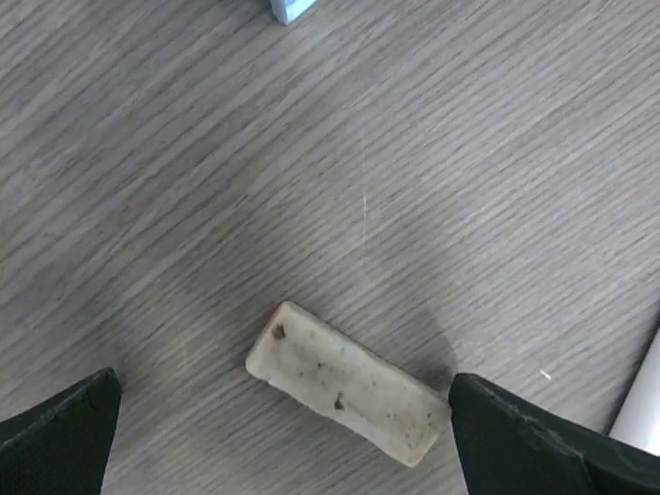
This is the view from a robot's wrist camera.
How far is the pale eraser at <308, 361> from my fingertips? Around 0.8 centimetres to the pale eraser at <308, 361>.
